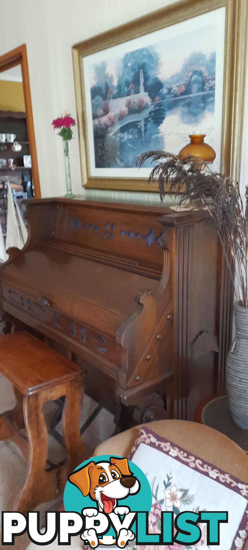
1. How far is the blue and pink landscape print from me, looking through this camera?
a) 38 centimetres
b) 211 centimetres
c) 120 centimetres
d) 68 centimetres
b
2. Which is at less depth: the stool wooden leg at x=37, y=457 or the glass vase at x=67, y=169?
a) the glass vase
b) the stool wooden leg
b
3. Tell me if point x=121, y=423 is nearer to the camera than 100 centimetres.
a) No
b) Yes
a
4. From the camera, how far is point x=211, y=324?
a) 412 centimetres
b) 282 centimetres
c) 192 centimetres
c
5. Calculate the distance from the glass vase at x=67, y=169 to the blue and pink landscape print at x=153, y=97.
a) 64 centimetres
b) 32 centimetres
a
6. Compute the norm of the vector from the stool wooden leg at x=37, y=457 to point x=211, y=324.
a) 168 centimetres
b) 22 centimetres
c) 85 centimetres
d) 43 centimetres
c
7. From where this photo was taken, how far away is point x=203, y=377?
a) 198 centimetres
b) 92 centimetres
a
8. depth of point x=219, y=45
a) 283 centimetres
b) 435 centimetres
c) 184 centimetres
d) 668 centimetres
c
